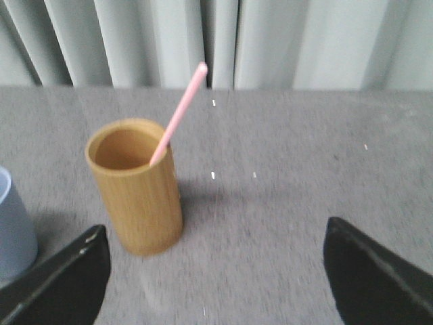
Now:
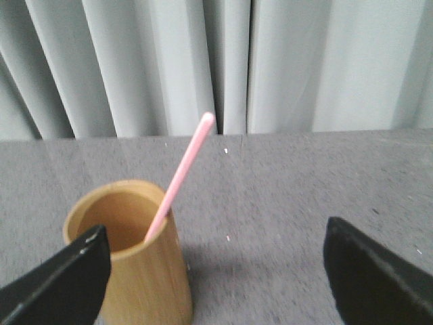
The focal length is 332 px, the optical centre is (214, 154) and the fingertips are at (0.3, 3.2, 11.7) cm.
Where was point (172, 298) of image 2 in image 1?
[168, 212]
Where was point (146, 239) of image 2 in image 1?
[151, 162]
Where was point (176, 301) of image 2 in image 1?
[172, 215]
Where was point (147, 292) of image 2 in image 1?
[150, 204]
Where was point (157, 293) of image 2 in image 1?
[158, 205]
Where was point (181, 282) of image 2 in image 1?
[176, 201]
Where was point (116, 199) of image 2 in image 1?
[124, 135]
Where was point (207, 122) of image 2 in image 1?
[201, 72]
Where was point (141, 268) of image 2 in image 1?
[146, 184]
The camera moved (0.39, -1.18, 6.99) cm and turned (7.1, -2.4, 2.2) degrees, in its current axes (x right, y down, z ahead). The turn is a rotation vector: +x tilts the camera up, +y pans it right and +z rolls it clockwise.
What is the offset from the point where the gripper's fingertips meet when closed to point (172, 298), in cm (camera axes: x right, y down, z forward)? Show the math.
Same point in image 1: (168, 212)
Lens distortion: small
Corrected for the turn = (168, 212) rotated by (-7.1, 2.4, -2.2) degrees = (184, 257)
Parallax in y = 257 - 298 = -41 px
Pixels from centre = 257 - 154 = 103 px
Depth = (focal length * move down - pixels from centre * move ahead) / parallax = (332 * (-1.18) - 103 * 6.99) / (-41) = (-391.76 - 719.97) / (-41) = -1111.73 / (-41) = 27.1 cm
Right of the camera = (x - centre x) * depth / focal length = (172 - 214) * 27.1 / 332 = -3.4 cm
Down from the camera = (y - centre y) * depth / focal length = (298 - 154) * 27.1 / 332 = 11.8 cm
Offset = (right, down, depth) - fingertips = (-3.4, 11.8, 27.1) - (0.3, 3.2, 11.7) = (-3.7, 8.6, 15.4) cm
Between the fingers? no
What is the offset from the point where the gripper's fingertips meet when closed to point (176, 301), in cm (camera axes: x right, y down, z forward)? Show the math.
Same point in image 1: (172, 215)
Lens distortion: small
Corrected for the turn = (172, 215) rotated by (-7.1, 2.4, -2.2) degrees = (188, 260)
Parallax in y = 260 - 301 = -41 px
Pixels from centre = 260 - 154 = 106 px
Depth = (focal length * move down - pixels from centre * move ahead) / parallax = (332 * (-1.18) - 106 * 6.99) / (-41) = (-391.76 - 740.94) / (-41) = -1132.7 / (-41) = 27.6 cm
Right of the camera = (x - centre x) * depth / focal length = (176 - 214) * 27.6 / 332 = -3.2 cm
Down from the camera = (y - centre y) * depth / focal length = (301 - 154) * 27.6 / 332 = 12.2 cm
Offset = (right, down, depth) - fingertips = (-3.2, 12.2, 27.6) - (0.3, 3.2, 11.7) = (-3.5, 9.0, 15.9) cm
Between the fingers? no
